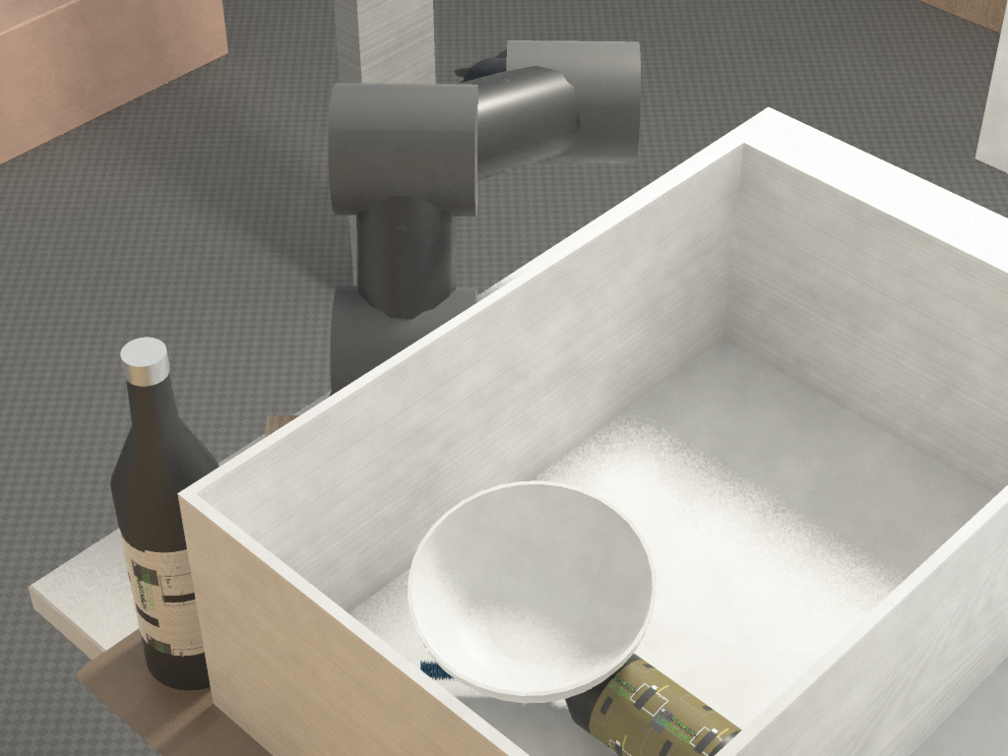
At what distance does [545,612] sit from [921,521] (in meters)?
0.36

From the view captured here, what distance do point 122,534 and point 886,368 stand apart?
65.5 centimetres

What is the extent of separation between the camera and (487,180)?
10.590 ft

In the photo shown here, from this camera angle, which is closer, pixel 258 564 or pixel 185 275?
pixel 258 564

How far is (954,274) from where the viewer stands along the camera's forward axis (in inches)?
55.62

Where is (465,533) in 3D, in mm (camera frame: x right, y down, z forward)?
(-29, 115, 1328)

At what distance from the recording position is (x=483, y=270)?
302.9 centimetres

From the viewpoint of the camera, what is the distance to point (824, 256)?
1.51 meters

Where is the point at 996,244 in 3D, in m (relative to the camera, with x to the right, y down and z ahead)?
(0.485, -0.131, 1.767)

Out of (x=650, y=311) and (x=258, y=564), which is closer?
(x=258, y=564)

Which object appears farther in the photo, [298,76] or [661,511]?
[298,76]

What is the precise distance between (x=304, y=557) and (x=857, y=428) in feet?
1.71

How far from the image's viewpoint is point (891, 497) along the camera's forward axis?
1497 millimetres

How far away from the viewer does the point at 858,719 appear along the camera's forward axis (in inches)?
46.14

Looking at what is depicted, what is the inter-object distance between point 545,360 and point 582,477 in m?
0.13

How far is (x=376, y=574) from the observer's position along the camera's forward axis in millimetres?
1405

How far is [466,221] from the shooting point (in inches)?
123.35
